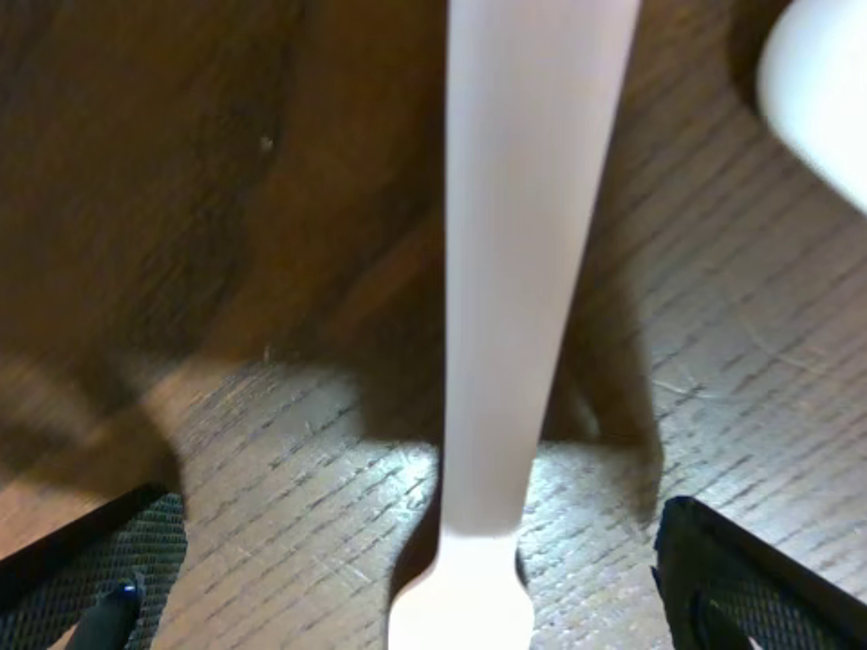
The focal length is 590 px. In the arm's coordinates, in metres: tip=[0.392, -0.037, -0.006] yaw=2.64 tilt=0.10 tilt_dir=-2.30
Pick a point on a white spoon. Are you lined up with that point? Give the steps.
White spoon: pixel (539, 53)
Where the gripper would land: (413, 512)
Error right in the picture ~ 0.014 m
Error up in the picture ~ 0.072 m
Picture right, in the arm's axes = (cos(yaw), sin(yaw)) = (cos(2.64), sin(2.64)) = (-0.877, 0.481)
Picture up, in the arm's axes = (-sin(yaw), cos(yaw)) = (-0.481, -0.877)
Move = error right * picture right + error up * picture up = 0.014 * (-0.877, 0.481) + 0.072 * (-0.481, -0.877) = (-0.047, -0.056) m
New position = tip + move = (0.392, -0.037) + (-0.047, -0.056) = (0.345, -0.093) m
Distance to move = sqrt((-0.047)**2 + (-0.056)**2) = 0.073 m
Lined up (within 0.02 m)? 0.073 >= 0.02, so no
